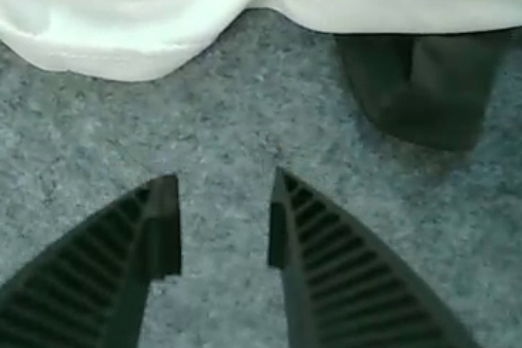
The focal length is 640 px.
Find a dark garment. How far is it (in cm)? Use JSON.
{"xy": [420, 84], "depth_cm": 18.7}
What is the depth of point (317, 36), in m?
0.201
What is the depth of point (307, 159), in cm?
20.7
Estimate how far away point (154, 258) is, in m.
0.120
